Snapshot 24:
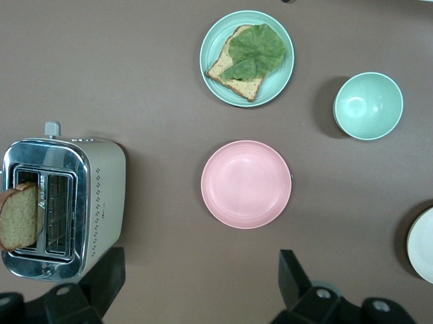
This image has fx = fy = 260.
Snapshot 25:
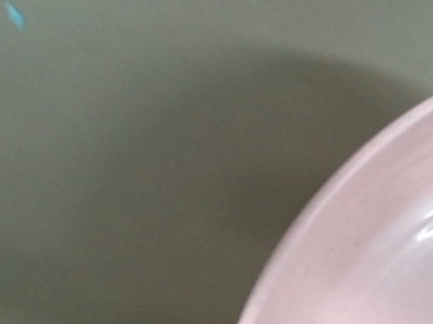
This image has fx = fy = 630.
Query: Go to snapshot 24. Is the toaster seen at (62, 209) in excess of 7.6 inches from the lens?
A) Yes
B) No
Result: A
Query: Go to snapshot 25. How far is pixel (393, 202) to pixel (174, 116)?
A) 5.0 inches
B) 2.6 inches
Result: A
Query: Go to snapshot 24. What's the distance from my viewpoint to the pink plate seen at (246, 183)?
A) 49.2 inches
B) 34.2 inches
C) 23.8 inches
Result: C
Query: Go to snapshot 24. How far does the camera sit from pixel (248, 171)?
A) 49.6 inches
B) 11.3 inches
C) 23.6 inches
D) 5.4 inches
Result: C
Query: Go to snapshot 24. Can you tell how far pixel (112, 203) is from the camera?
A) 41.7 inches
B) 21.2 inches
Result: B
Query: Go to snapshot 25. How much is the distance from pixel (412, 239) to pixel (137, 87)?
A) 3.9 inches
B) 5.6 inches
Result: B
